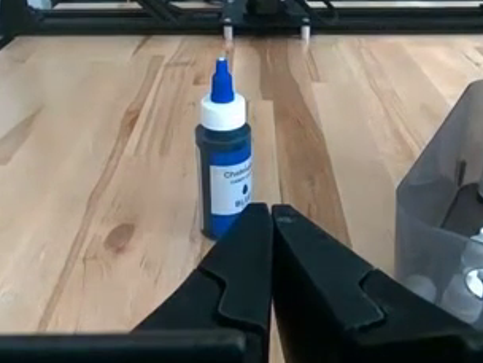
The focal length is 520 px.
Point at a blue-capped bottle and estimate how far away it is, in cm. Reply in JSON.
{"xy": [221, 132], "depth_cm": 30.4}
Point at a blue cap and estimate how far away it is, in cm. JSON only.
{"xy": [221, 94], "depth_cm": 30.2}
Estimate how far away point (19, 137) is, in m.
0.475
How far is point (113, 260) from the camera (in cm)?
32.9
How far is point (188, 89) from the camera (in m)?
0.565
